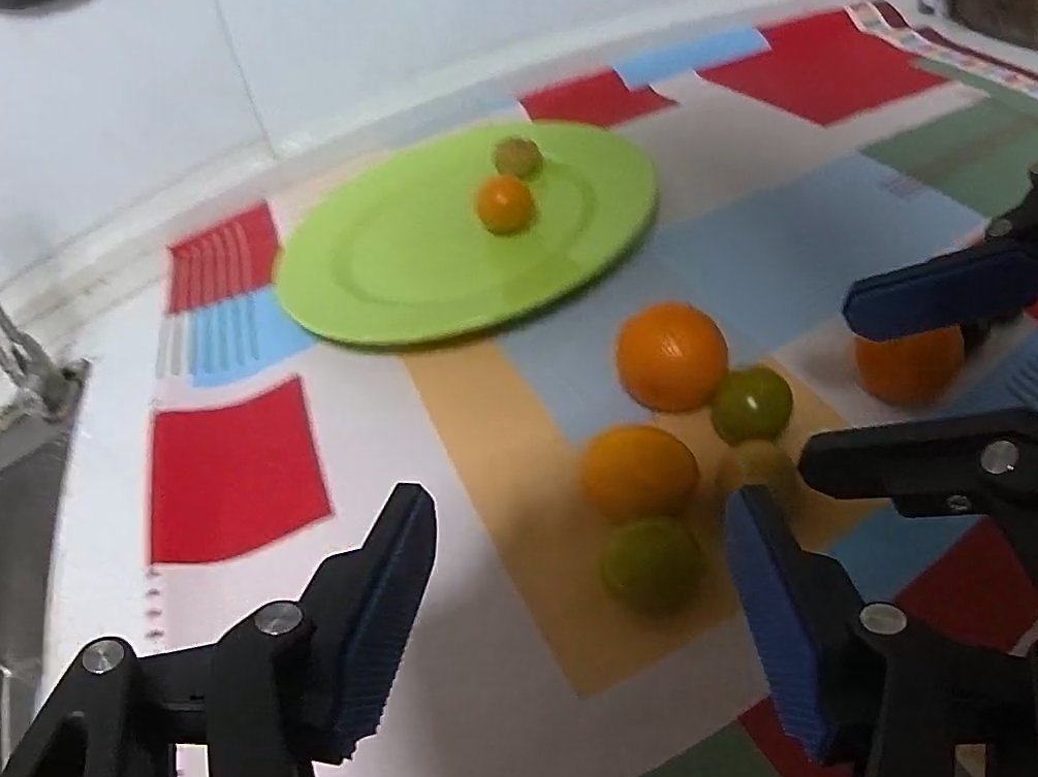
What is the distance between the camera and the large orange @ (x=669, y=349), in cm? 20.9 centimeters.
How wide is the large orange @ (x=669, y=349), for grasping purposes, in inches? 1.5 inches.
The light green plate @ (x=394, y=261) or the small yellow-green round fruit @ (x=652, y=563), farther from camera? The light green plate.
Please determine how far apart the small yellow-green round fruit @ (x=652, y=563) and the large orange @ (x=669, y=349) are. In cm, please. 7.4 centimeters.
